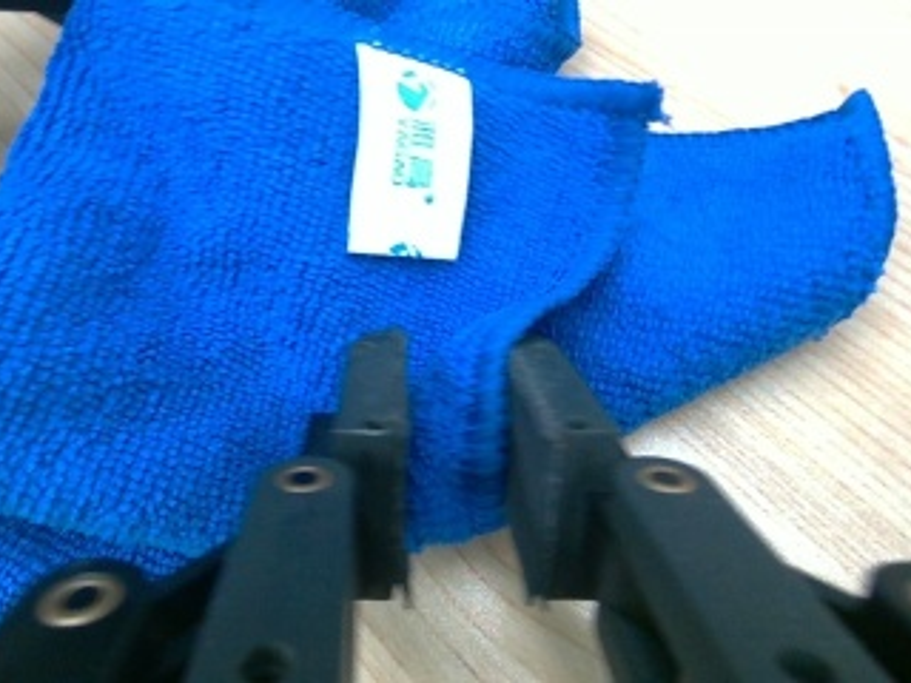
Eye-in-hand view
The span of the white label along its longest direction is 3 centimetres.
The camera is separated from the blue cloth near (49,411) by 8 centimetres.
